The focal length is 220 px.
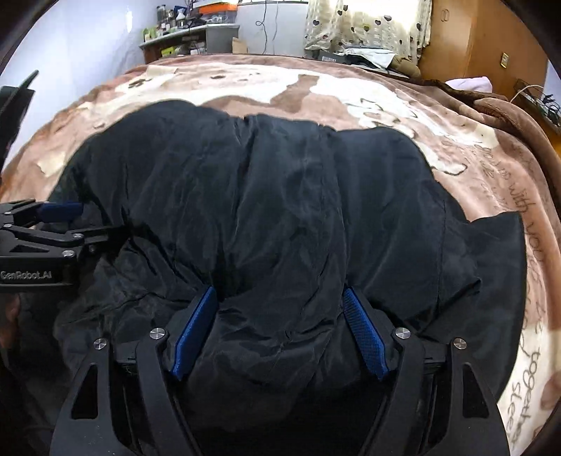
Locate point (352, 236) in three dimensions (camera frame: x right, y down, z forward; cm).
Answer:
(4.1, 0.1, 11.6)

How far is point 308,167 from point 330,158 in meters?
0.019

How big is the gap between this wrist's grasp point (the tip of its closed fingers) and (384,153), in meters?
0.122

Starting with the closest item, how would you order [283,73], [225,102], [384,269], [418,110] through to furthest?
[384,269] < [225,102] < [418,110] < [283,73]

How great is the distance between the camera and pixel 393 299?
100 mm

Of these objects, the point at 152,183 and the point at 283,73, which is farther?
the point at 283,73

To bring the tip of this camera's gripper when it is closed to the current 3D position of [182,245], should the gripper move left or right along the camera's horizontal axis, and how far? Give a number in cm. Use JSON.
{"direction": "left", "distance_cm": 5.4}

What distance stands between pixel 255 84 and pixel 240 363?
1.832 ft

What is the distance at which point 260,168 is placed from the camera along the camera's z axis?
0.127 m

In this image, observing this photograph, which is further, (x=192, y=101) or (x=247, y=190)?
(x=192, y=101)

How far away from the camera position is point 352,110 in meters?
0.353

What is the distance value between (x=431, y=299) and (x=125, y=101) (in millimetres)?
764

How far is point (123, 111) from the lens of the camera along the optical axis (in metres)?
0.366

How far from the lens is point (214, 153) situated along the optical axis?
0.131 metres

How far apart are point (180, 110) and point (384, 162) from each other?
0.178 metres

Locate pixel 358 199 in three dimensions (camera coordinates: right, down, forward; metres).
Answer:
(0.048, -0.022, 0.123)

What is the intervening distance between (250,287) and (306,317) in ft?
0.104

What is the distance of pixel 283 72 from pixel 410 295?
0.706 m

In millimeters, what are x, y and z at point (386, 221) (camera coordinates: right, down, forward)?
(63, -8, 116)

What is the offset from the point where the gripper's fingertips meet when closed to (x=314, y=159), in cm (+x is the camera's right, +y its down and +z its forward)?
(2.2, -8.7, 0.6)

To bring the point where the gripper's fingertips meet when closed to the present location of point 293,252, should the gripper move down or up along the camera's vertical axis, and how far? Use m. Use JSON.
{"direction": "up", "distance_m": 0.028}

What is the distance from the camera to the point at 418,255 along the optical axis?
0.337 ft

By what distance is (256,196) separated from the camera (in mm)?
118

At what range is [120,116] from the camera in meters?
0.346

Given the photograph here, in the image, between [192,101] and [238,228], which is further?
[192,101]

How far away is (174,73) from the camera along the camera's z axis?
57.6 cm

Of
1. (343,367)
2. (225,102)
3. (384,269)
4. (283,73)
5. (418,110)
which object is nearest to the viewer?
(343,367)
